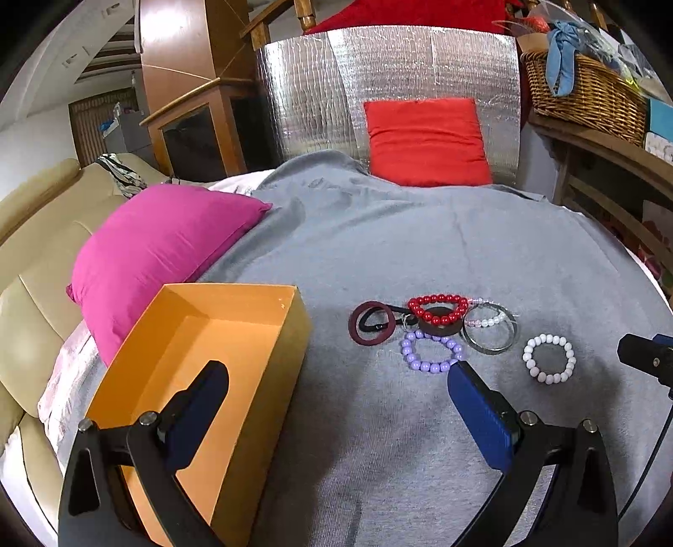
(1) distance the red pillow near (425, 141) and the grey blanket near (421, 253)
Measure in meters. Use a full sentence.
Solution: A straight line from the red pillow near (425, 141) to the grey blanket near (421, 253) would be 0.559 meters long.
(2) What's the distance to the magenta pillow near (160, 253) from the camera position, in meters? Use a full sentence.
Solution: The estimated depth of the magenta pillow near (160, 253) from the camera is 0.325 meters.
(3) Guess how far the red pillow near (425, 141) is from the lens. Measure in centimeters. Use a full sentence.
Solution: From the viewpoint of this photo, the red pillow near (425, 141) is 69.9 centimeters away.
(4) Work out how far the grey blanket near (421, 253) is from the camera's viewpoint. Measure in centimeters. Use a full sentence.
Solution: The grey blanket near (421, 253) has a depth from the camera of 36.9 centimeters.
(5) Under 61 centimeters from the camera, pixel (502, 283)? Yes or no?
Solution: yes
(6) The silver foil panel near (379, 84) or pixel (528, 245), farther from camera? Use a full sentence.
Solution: For the silver foil panel near (379, 84) versus pixel (528, 245), the deeper object is the silver foil panel near (379, 84).
